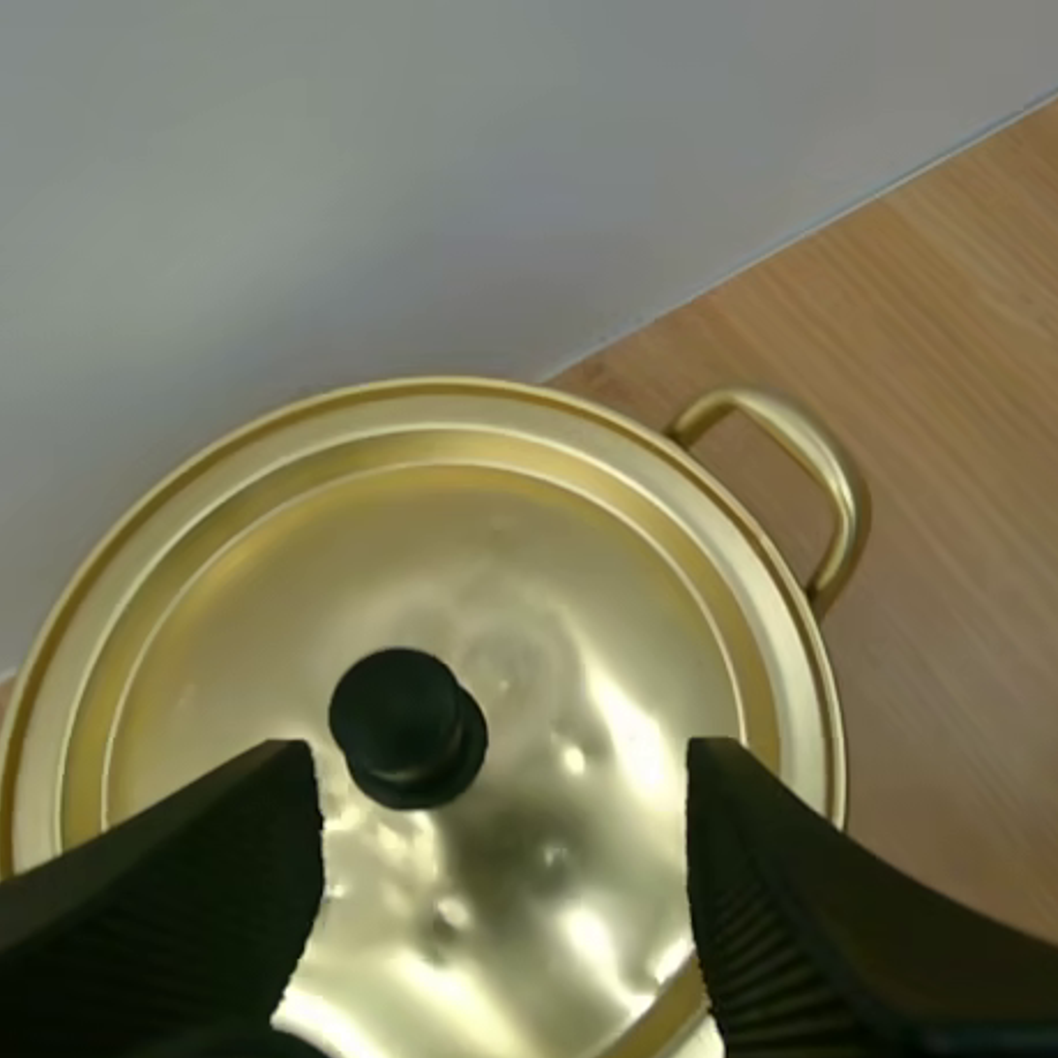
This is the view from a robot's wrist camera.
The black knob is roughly 2.5 cm across.
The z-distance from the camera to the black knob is 15.8 cm.
